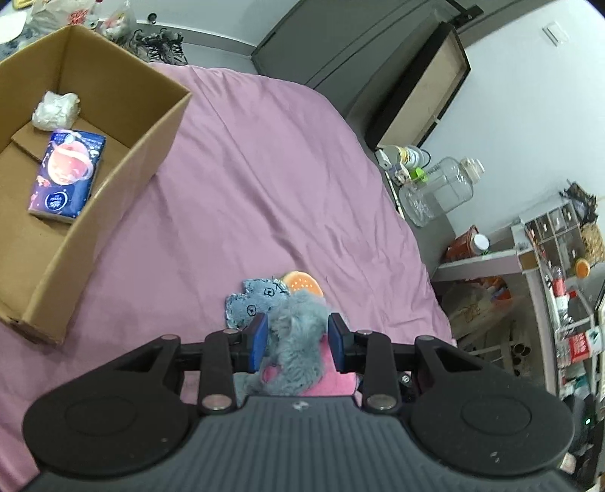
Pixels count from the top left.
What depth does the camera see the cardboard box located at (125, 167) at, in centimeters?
13.2 cm
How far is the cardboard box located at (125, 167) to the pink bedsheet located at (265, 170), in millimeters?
214 mm
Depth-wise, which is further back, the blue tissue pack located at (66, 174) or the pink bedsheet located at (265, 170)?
the pink bedsheet
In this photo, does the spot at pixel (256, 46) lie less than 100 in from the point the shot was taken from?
yep
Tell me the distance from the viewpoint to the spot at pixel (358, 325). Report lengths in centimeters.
33.6 cm
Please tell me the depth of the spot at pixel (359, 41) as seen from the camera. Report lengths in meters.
0.925 m
